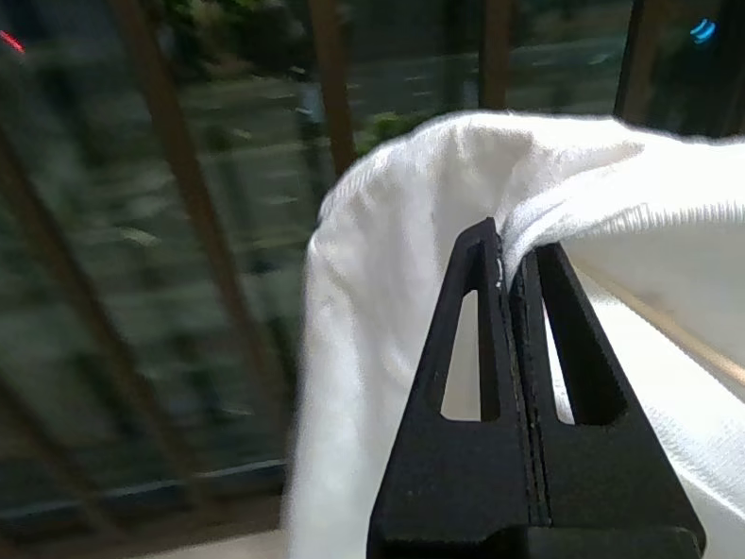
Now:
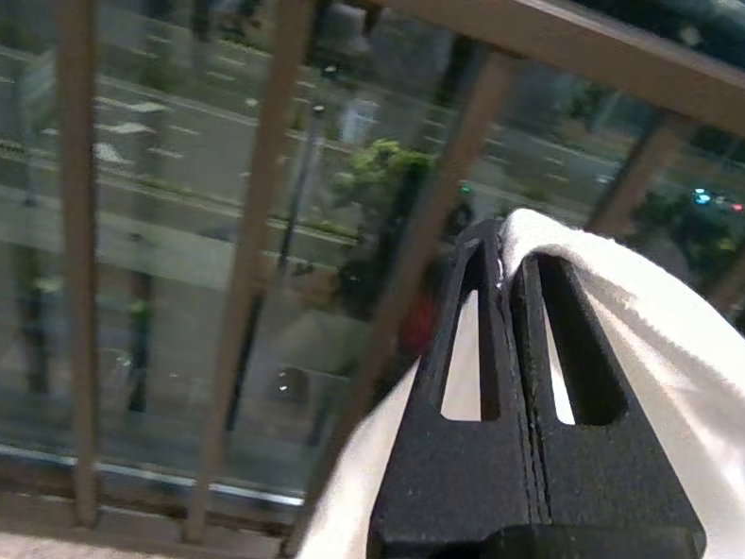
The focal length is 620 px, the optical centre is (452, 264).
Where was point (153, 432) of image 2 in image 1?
[239, 432]
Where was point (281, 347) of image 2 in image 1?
[293, 309]
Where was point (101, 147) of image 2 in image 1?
[50, 199]
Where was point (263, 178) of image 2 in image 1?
[193, 165]
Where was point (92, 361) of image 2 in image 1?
[147, 387]
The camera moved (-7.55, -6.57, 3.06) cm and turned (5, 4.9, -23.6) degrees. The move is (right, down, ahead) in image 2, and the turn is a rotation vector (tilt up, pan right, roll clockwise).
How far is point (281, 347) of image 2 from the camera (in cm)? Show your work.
In image 1: (293, 309)
Lens distortion: small
With the camera's turn undone = (293, 309) rotated by (-5, -4.9, 23.6) degrees = (219, 283)
Parallax in y = 283 - 347 = -64 px
Pixels from centre = 283 - 264 = 19 px
Depth = (focal length · move down - pixels from centre · move ahead) / parallax = (620 · (-6.57) - 19 · 3.06) / (-64) = (-4073.4 - 58.14) / (-64) = -4131.54 / (-64) = 64.6 cm
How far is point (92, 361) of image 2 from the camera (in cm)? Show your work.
In image 1: (147, 387)
Lens distortion: small
With the camera's turn undone = (147, 387) rotated by (-5, -4.9, 23.6) degrees = (38, 297)
Parallax in y = 297 - 361 = -64 px
Pixels from centre = 297 - 264 = 33 px
Depth = (focal length · move down - pixels from centre · move ahead) / parallax = (620 · (-6.57) - 33 · 3.06) / (-64) = (-4073.4 - 100.98) / (-64) = -4174.38 / (-64) = 65.2 cm
